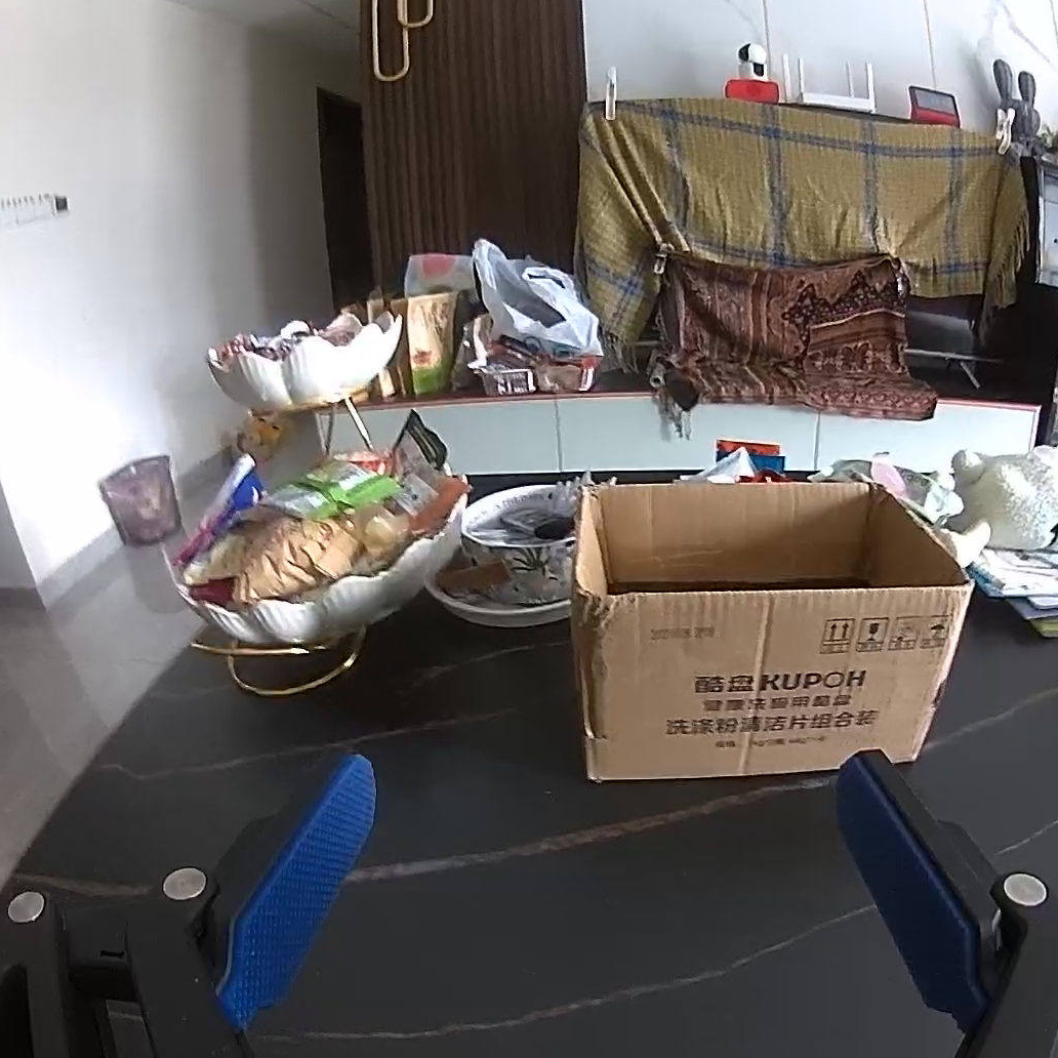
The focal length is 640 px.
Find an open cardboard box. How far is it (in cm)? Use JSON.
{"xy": [766, 647], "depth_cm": 35.0}
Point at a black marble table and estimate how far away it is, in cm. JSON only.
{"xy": [602, 914], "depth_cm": 32.8}
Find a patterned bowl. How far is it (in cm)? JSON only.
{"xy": [515, 550], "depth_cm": 57.0}
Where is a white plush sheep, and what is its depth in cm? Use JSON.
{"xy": [1053, 493], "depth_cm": 55.8}
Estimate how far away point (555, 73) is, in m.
1.391
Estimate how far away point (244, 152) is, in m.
2.320
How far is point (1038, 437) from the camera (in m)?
1.430
